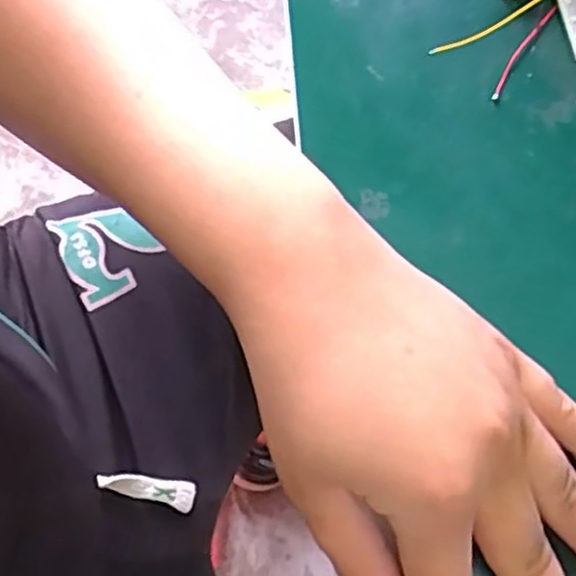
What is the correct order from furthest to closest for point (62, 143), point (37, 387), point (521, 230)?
point (37, 387)
point (521, 230)
point (62, 143)

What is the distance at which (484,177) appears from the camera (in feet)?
1.100

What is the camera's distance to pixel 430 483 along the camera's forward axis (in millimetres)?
229

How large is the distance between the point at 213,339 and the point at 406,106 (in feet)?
0.690

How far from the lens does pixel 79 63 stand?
0.267 meters

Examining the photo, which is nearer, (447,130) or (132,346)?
(447,130)

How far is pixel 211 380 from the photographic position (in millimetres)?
477

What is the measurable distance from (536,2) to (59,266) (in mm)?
323

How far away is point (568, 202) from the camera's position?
330 mm

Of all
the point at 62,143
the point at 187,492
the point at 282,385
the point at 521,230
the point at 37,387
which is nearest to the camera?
the point at 282,385

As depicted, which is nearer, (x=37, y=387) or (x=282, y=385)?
(x=282, y=385)

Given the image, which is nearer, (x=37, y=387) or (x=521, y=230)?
(x=521, y=230)

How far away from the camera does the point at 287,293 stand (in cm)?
24.1

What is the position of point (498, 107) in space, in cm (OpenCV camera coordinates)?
(10.3, -8.8, 34.5)

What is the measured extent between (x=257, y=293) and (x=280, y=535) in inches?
32.77

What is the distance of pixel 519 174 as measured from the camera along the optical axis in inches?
13.19

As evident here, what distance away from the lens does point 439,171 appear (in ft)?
1.103

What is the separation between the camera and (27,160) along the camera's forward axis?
1.199 m

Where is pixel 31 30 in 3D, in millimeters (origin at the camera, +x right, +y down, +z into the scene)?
(-99, -99, 275)

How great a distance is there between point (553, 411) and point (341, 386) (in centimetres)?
9.4

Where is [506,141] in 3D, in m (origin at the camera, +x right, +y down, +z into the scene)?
(0.105, -0.071, 0.341)

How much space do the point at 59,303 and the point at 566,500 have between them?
0.316 metres

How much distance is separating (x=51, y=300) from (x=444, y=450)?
0.301 m
